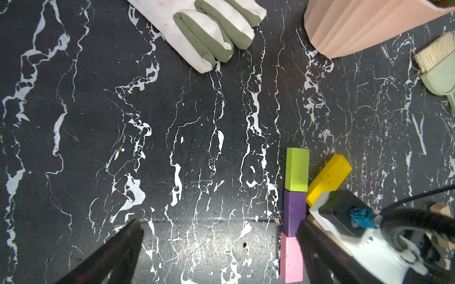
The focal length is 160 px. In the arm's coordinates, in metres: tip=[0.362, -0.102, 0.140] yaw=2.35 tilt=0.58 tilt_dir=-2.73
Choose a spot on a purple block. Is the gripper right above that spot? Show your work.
Purple block: at (294, 208)
Where the gripper would land: (201, 184)
Error right in the image ≈ 0.136 m
Error up in the image ≈ -0.036 m
Image right, in the arm's axes = (cos(yaw), sin(yaw)) = (cos(2.35), sin(2.35)) = (-0.703, 0.711)
Image up, in the arm's axes = (-sin(yaw), cos(yaw)) = (-0.711, -0.703)
Move = error right × image right + error up × image up = 0.136 × (-0.703, 0.711) + (-0.036) × (-0.711, -0.703) = (-0.070, 0.122) m
New position = tip + move = (0.362, -0.102) + (-0.070, 0.122) = (0.292, 0.020) m
Length of the move = √((-0.070)² + 0.122²) = 0.141 m
Lined up (within 0.02 m)? 0.141 ≥ 0.02, so no
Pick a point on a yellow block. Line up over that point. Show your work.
Yellow block: at (327, 181)
Where the gripper would land: (201, 184)
Error right in the image ≈ 0.196 m
Error up in the image ≈ -0.001 m
Image right, in the arm's axes = (cos(yaw), sin(yaw)) = (cos(2.35), sin(2.35)) = (-0.703, 0.711)
Image up, in the arm's axes = (-sin(yaw), cos(yaw)) = (-0.711, -0.703)
Move = error right × image right + error up × image up = 0.196 × (-0.703, 0.711) + (-0.001) × (-0.711, -0.703) = (-0.137, 0.140) m
New position = tip + move = (0.362, -0.102) + (-0.137, 0.140) = (0.225, 0.038) m
Length of the move = √((-0.137)² + 0.140²) = 0.196 m
Already lined up (within 0.02 m)? 0.196 ≥ 0.02, so no
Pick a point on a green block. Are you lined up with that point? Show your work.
Green block: at (297, 155)
Where the gripper would land: (201, 184)
Error right in the image ≈ 0.143 m
Error up in the image ≈ 0.038 m
Image right, in the arm's axes = (cos(yaw), sin(yaw)) = (cos(2.35), sin(2.35)) = (-0.703, 0.711)
Image up, in the arm's axes = (-sin(yaw), cos(yaw)) = (-0.711, -0.703)
Move = error right × image right + error up × image up = 0.143 × (-0.703, 0.711) + 0.038 × (-0.711, -0.703) = (-0.128, 0.075) m
New position = tip + move = (0.362, -0.102) + (-0.128, 0.075) = (0.234, -0.027) m
Length of the move = √((-0.128)² + 0.075²) = 0.148 m
Lined up (within 0.02 m)? 0.148 ≥ 0.02, so no
